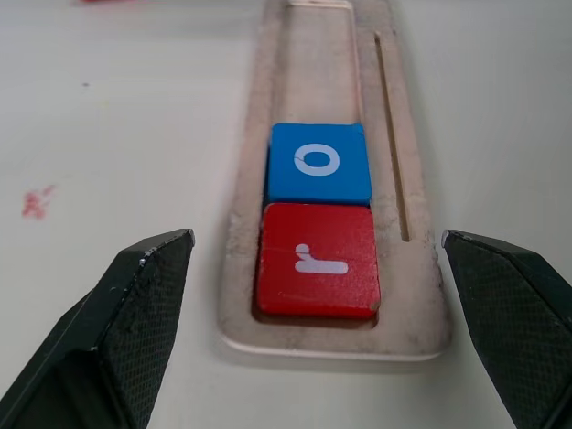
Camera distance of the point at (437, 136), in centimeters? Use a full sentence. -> The range from the camera to the point at (437, 136) is 13.4 cm.
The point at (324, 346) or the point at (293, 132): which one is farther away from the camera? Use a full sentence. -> Out of the point at (324, 346) and the point at (293, 132), the one further from the camera is the point at (293, 132).
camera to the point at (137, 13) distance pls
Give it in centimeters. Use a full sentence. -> The range from the camera to the point at (137, 13) is 16.7 cm.
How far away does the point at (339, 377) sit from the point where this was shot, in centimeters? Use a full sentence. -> The point at (339, 377) sits 8.9 cm from the camera.
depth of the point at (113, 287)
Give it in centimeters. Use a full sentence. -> Measured from the camera, the point at (113, 287) is 6.6 cm away.
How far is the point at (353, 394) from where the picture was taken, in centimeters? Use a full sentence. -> The point at (353, 394) has a depth from the camera of 8.8 cm.
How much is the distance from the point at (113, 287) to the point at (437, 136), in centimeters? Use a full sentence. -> The point at (113, 287) and the point at (437, 136) are 11.9 cm apart.
